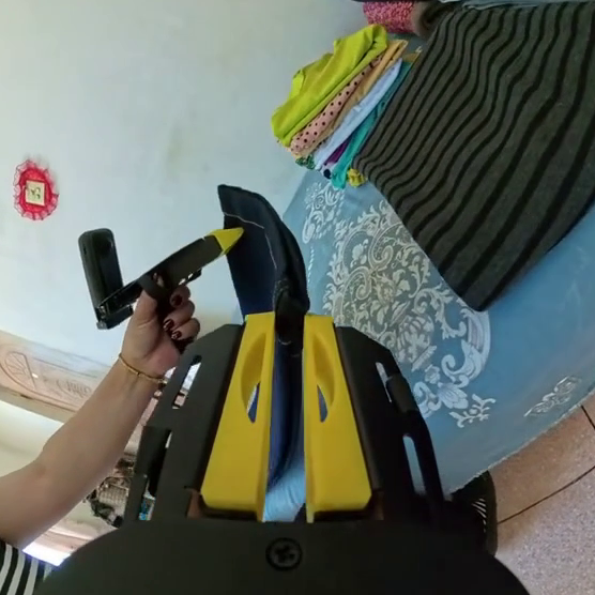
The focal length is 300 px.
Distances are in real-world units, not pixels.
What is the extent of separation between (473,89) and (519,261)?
0.745ft

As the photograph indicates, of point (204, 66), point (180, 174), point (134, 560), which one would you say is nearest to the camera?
point (134, 560)

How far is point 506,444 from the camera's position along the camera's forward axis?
0.380m

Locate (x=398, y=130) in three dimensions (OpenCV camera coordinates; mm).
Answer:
(147, -245, 391)

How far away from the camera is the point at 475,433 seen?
0.326 m

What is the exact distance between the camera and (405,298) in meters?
0.417

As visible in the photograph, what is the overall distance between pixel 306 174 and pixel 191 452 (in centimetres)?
111.3

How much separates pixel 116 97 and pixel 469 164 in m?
1.123

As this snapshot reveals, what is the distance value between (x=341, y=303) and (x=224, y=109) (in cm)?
81.6

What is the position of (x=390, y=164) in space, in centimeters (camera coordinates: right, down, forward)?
(12.6, -18.2, 38.0)

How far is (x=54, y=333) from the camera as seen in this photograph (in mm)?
1356

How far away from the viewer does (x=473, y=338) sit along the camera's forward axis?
0.294m

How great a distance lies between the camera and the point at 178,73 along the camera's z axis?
81.2 cm

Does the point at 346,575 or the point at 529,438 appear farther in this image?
the point at 529,438

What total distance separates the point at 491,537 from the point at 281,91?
4.802ft

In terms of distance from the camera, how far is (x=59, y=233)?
1.051 metres

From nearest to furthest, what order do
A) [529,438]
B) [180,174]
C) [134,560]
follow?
[134,560] → [529,438] → [180,174]

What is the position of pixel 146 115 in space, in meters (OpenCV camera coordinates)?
(-0.520, -0.648, 0.874)

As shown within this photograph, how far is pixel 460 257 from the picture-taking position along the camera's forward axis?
0.250 m

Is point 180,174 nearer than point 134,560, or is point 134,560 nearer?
point 134,560

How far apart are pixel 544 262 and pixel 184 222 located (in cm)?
116.0

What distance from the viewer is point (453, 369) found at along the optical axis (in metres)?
0.309

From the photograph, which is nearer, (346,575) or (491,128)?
(346,575)
